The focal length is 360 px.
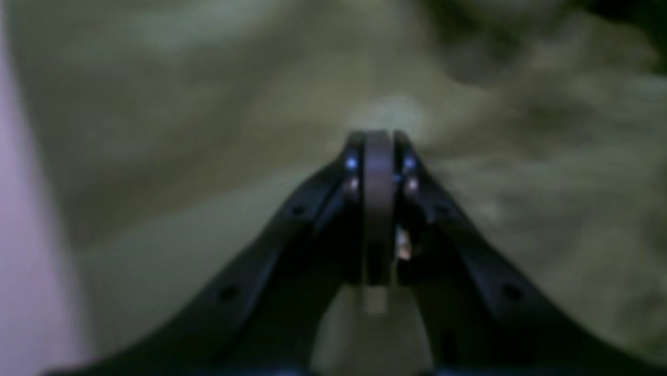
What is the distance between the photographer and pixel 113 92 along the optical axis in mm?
132

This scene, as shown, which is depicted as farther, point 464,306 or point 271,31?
point 271,31

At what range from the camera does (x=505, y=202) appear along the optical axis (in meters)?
0.125

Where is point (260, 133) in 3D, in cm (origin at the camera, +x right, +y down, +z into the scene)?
(-2.6, -1.9, 13.3)

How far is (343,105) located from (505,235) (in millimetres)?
76

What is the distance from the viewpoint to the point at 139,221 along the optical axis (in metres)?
0.136

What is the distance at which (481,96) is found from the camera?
0.128 m

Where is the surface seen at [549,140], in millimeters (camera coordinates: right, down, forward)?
(82, -18, 127)

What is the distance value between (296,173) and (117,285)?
0.243 feet

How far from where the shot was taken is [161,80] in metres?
0.129

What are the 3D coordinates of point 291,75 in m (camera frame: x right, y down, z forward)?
(-0.015, -0.040, 0.130)

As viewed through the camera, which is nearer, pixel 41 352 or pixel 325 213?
pixel 325 213

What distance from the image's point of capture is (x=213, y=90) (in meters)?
0.129

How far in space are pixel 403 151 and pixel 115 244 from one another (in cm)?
10.7

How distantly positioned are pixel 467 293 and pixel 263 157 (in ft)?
0.291

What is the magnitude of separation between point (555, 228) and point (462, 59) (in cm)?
7.1

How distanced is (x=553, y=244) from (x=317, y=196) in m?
0.093

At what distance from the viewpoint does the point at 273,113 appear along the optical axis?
0.433ft

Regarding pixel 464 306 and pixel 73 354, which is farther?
pixel 73 354

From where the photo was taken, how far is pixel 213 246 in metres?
0.133

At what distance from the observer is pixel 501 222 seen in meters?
0.125
